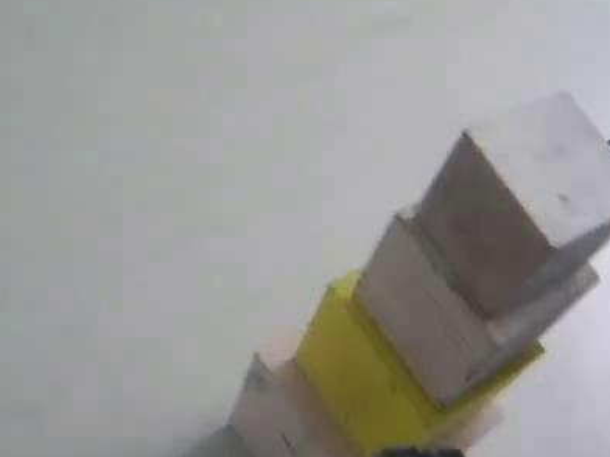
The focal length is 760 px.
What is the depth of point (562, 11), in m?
0.633
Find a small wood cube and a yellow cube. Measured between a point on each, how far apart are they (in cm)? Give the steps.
Small wood cube: at (534, 190), depth ≈ 19.2 cm
Yellow cube: at (357, 372), depth ≈ 27.2 cm
Offset across the image ≈ 7.4 cm
Depth offset = 27.2 - 19.2 = 8.0 cm
Distance = √(offset across the image² + depth offset²) = √(7.4² + 8.0²) = 10.9 cm
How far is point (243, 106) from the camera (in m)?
0.467
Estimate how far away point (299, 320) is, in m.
0.409
